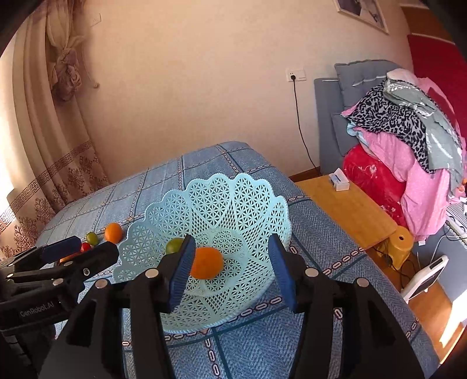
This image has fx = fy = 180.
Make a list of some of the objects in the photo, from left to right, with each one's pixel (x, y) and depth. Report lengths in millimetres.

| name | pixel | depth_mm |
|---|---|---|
| orange fruit | [208, 262] | 178 |
| light blue plastic basket | [237, 217] | 246 |
| small white box | [339, 182] | 904 |

